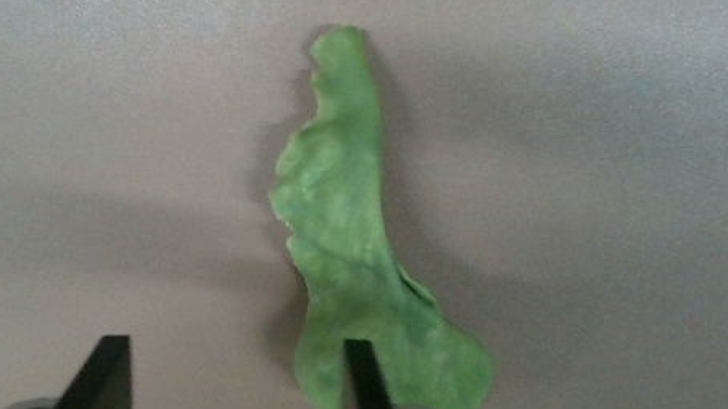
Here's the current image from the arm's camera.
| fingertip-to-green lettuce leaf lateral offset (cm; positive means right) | +3.8 |
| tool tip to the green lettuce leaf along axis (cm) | 3.4 |
